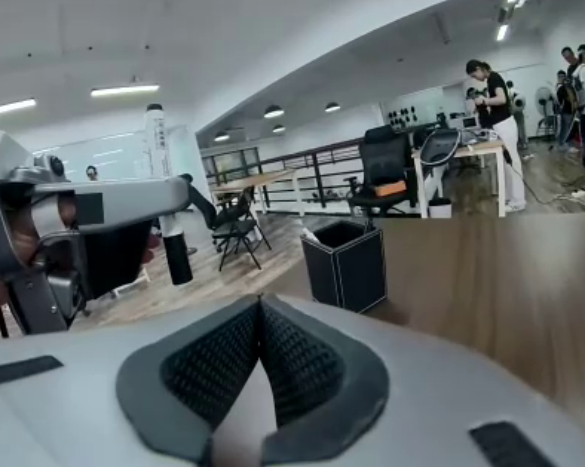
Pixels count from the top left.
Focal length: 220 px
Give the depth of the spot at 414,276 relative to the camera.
Estimated at 0.381 meters.
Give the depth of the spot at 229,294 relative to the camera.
Estimated at 1.822 meters.
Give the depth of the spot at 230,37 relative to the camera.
Estimated at 2.822 meters.
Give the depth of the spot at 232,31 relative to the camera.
Estimated at 2.729 meters.
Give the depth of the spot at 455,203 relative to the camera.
Estimated at 2.420 meters.
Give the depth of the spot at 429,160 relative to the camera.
Estimated at 1.647 meters.
